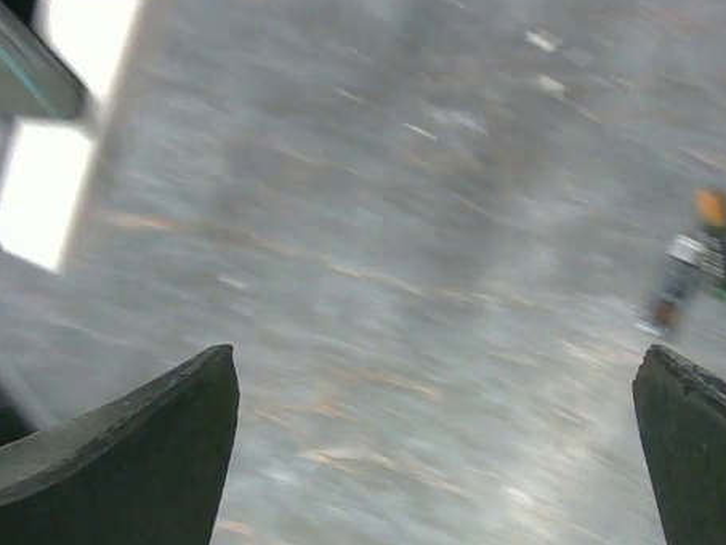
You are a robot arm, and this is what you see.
Let me check the distance from the point at (627, 252) to the point at (653, 358).
A. 3.9 cm B. 8.0 cm C. 16.4 cm
C
Depth to the point at (77, 60), please.
A. 21.3 cm B. 14.8 cm C. 30.7 cm D. 10.2 cm
A
i need the depth for the point at (84, 310)
A. 52.7 cm B. 78.7 cm
A
What distance is the point at (653, 358) from the camera at?
A. 13.3 cm B. 20.0 cm C. 30.3 cm D. 8.8 cm
A
distance from camera to the point at (536, 329)?
A. 30.4 cm B. 83.6 cm C. 18.3 cm D. 50.4 cm
A
What depth would a depth sensor at the camera report for the point at (85, 186)?
A. 21.8 cm B. 15.5 cm
A
